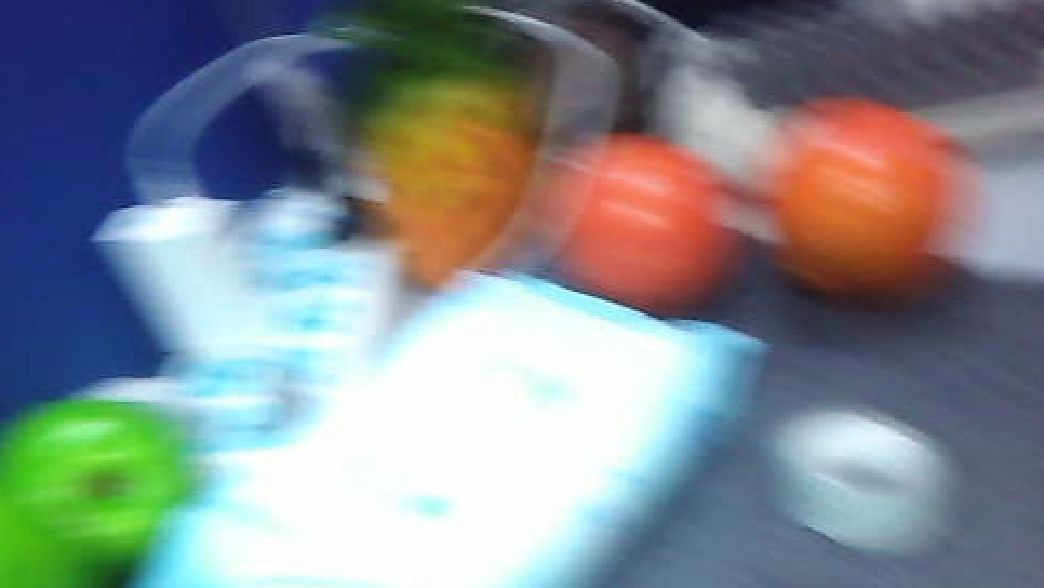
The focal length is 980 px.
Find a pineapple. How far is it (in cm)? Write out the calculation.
Position in the image: (444, 113)
Endpoints: (352, 94), (501, 56)
Apparent size = √((501 - 352)² + (94 - 56)²) = 154 px
Physical size ≈ 7.8 cm
Distance = focal length · physical size / apparent size = 980 · 7.8 / 154 = 49.6 cm
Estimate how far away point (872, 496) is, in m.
0.319
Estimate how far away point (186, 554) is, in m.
0.331
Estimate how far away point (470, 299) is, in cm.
41.4
